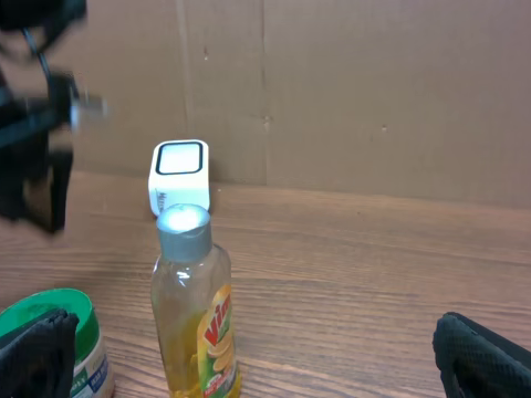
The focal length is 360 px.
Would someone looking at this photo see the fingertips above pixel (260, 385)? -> yes
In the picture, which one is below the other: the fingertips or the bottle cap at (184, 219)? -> the fingertips
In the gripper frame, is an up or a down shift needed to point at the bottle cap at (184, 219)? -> down
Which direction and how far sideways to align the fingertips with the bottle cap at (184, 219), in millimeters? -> left 46 millimeters
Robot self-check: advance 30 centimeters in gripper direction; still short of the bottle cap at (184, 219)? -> no
